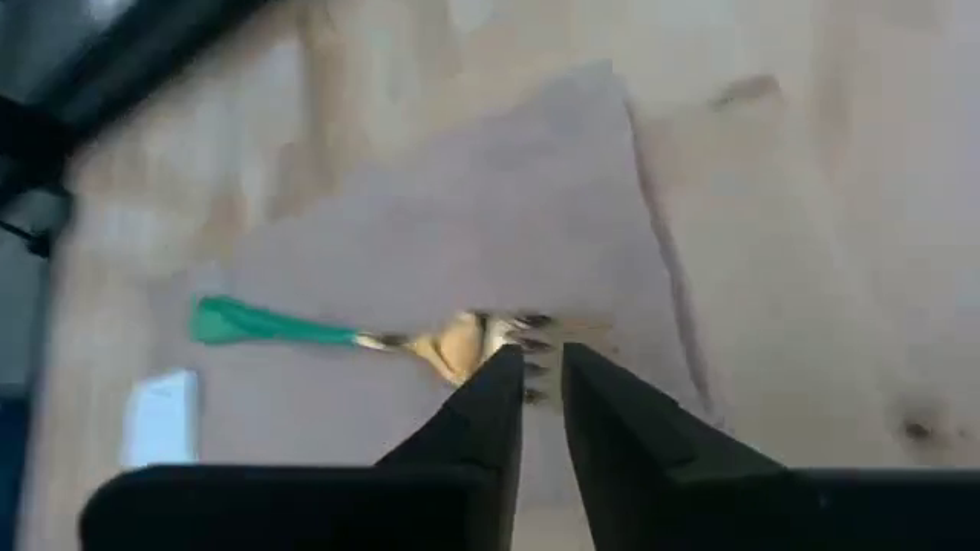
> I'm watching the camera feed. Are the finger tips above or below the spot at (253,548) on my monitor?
In the picture, the finger tips are above the spot at (253,548).
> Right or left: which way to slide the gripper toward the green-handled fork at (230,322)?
To bring the tool in line with the green-handled fork at (230,322), nudge it left.
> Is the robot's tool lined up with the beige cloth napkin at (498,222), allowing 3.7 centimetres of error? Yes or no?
yes
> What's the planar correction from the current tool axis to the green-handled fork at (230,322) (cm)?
Aligning the claw with the green-handled fork at (230,322) in the end effector's frame takes 12.7 centimetres left and 3.9 centimetres down.
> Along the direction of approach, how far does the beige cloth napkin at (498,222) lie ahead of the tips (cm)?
In the gripper's forward direction, the gap from the tips to the beige cloth napkin at (498,222) measures 6.0 centimetres.
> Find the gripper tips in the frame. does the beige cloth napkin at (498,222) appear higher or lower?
The beige cloth napkin at (498,222) is higher in the frame.
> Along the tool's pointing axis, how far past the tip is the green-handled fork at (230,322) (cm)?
Ignoring sideways offset, the green-handled fork at (230,322) is ahead of the fingertips along the gripper's axis by 10.2 centimetres.
